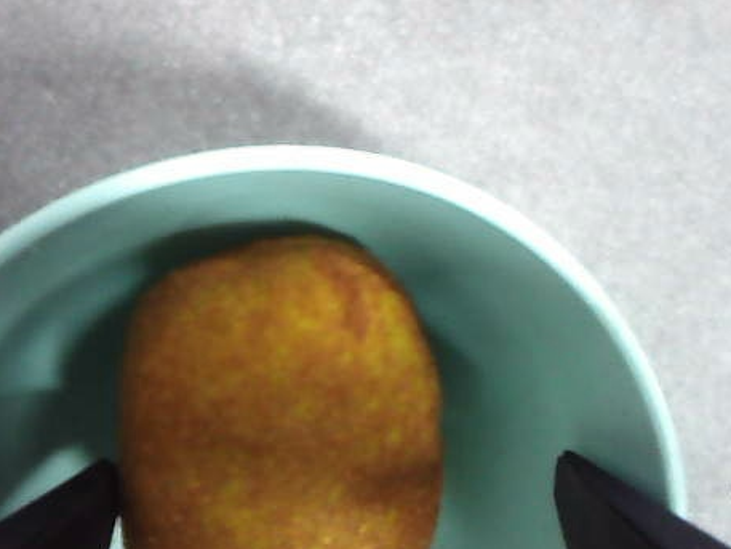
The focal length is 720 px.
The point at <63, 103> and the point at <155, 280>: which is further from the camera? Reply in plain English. Between the point at <155, 280> and the point at <63, 103>, the one that lies farther from the camera is the point at <63, 103>.
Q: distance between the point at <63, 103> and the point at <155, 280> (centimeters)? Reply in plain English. Between the point at <63, 103> and the point at <155, 280>, the distance is 4.7 cm.
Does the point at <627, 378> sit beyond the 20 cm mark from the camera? no
